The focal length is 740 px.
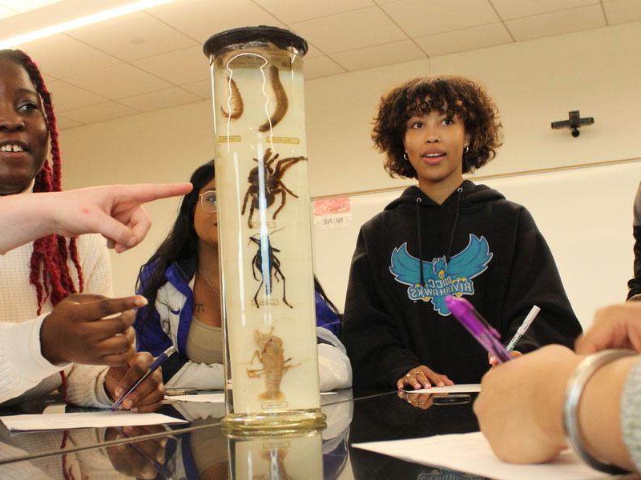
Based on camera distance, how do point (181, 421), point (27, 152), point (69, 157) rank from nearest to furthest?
point (181, 421) → point (27, 152) → point (69, 157)

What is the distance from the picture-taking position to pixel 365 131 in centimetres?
510

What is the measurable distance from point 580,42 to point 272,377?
14.6ft

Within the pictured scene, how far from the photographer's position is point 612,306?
524mm

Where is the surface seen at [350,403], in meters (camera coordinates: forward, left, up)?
(0.92, -0.04, -0.20)

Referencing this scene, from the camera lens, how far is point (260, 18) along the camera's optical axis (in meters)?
4.11

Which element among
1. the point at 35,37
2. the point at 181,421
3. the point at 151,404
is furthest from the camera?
the point at 35,37

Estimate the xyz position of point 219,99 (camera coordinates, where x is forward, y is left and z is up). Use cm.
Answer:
(65, 9, 12)

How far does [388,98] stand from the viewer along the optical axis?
211 centimetres

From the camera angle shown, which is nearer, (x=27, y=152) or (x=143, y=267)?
(x=27, y=152)

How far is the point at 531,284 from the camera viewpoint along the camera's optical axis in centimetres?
162

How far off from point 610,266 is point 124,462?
423 cm

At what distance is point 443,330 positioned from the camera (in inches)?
67.0

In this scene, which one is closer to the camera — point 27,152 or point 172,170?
point 27,152

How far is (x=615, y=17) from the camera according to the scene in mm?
4335

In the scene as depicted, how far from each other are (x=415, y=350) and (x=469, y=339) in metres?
0.12

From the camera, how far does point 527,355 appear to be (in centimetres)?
47

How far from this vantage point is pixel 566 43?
457cm

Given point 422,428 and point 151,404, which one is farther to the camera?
point 151,404

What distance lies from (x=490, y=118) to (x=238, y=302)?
5.45ft

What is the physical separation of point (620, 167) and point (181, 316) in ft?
11.2

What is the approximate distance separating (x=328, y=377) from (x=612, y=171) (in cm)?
369

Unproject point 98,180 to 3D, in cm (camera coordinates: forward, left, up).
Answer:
(602, 181, 49)
